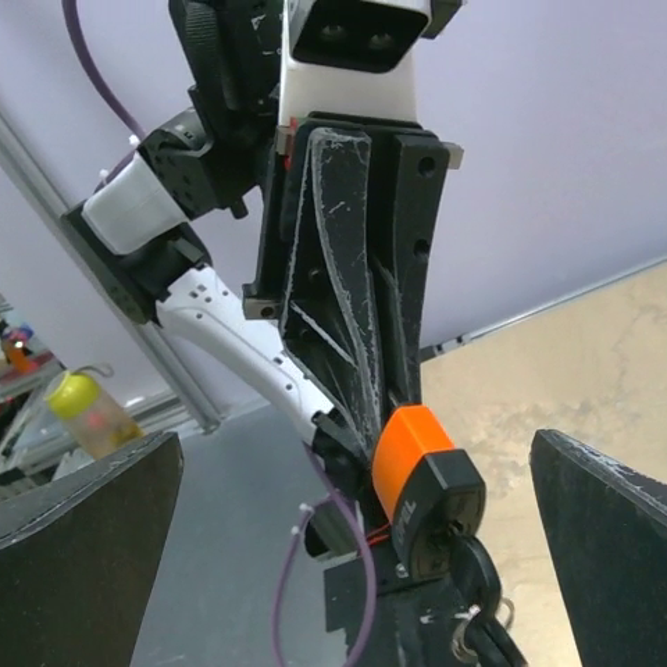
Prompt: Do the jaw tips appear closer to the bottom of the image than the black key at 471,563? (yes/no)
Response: no

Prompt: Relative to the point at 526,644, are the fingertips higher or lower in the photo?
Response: higher

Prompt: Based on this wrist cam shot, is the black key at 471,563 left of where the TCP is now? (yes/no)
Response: no

